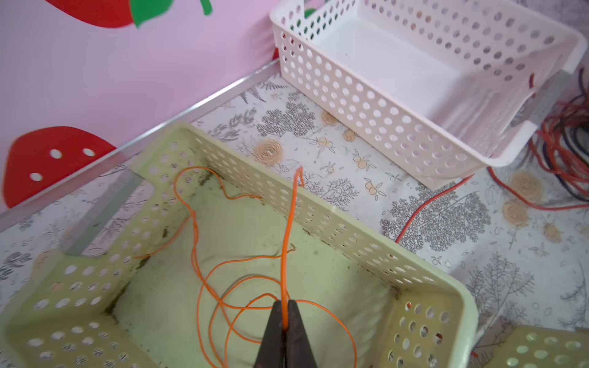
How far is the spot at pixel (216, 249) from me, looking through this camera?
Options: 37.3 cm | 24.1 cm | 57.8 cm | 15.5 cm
24.1 cm
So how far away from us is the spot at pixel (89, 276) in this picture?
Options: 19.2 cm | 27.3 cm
19.2 cm
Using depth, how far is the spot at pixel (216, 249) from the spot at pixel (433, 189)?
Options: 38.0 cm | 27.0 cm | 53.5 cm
27.0 cm
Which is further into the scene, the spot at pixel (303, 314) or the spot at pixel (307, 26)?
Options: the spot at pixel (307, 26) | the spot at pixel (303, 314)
the spot at pixel (307, 26)
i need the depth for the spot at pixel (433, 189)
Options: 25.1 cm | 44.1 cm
25.1 cm
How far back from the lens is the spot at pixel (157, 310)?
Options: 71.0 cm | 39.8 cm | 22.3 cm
22.3 cm
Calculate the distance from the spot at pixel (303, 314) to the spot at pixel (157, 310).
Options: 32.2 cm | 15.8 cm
15.8 cm
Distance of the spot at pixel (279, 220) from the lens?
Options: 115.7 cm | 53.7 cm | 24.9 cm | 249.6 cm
24.9 cm
